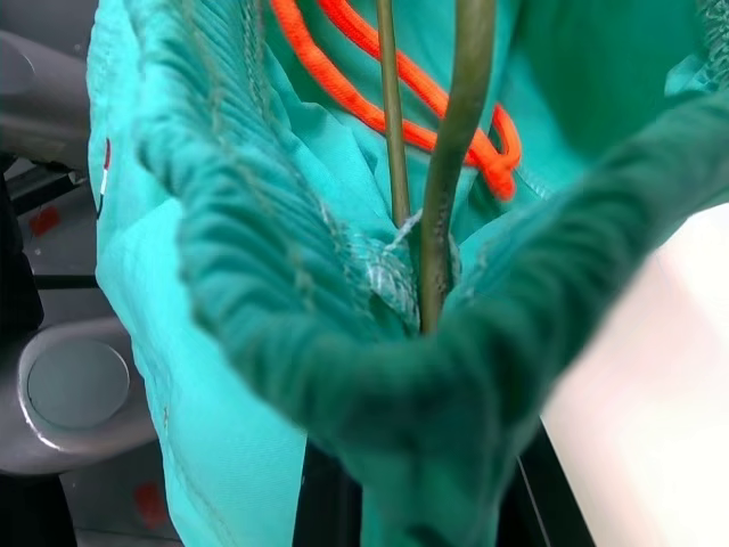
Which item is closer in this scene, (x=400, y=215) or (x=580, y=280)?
(x=580, y=280)

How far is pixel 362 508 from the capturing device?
0.208ft

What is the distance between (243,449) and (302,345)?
0.041 meters

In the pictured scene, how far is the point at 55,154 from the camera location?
358mm

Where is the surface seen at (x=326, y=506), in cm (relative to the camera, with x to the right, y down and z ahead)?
(-0.5, 3.1, 6.0)

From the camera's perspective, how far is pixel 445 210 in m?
0.081

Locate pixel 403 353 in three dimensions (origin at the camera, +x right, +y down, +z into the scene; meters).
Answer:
(0.006, 0.012, 0.068)

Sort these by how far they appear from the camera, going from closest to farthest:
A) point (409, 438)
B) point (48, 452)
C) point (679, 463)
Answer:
1. point (409, 438)
2. point (679, 463)
3. point (48, 452)

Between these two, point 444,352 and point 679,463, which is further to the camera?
point 679,463

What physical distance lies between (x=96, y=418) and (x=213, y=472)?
23.4 cm

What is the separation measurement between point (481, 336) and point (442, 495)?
23 mm

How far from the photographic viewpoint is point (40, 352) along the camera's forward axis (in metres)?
0.280

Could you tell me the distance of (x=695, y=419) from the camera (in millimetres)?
163

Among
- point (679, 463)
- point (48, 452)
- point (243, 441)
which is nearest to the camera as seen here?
point (243, 441)

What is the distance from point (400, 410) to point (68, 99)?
0.392m

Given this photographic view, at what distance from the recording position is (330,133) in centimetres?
12.0

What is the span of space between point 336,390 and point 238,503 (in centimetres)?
5.5

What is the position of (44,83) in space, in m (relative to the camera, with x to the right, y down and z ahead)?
(-0.233, -0.140, 0.326)

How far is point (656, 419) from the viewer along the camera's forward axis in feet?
0.531

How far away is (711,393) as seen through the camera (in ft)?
0.540

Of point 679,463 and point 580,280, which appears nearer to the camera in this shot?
point 580,280

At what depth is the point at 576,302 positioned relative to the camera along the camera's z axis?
7.0cm

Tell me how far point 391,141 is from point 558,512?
86 millimetres
